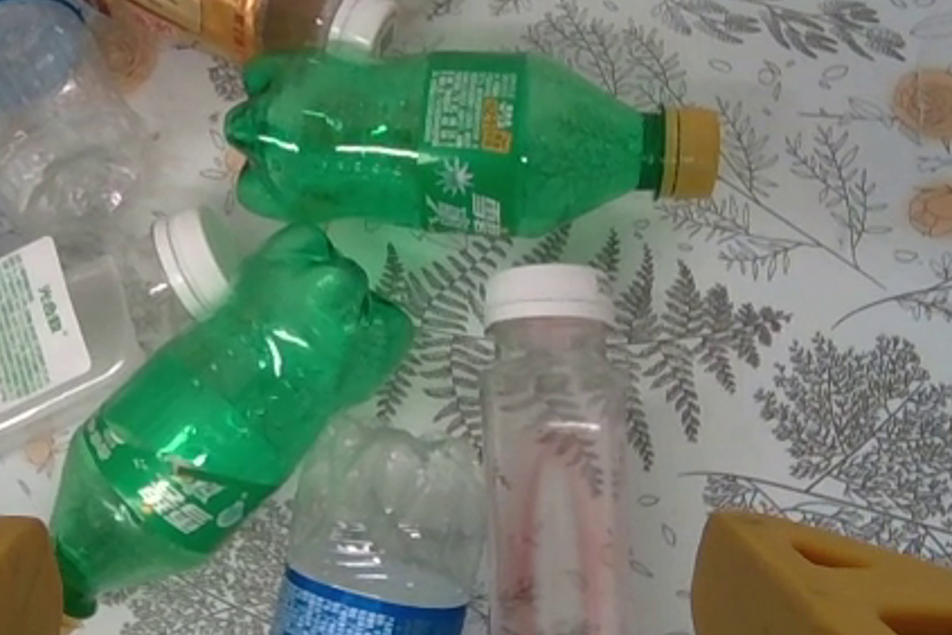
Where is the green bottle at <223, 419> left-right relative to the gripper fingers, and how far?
left 4.5 centimeters
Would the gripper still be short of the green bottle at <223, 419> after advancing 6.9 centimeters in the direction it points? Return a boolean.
true
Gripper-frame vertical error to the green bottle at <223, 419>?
down 9.7 centimeters
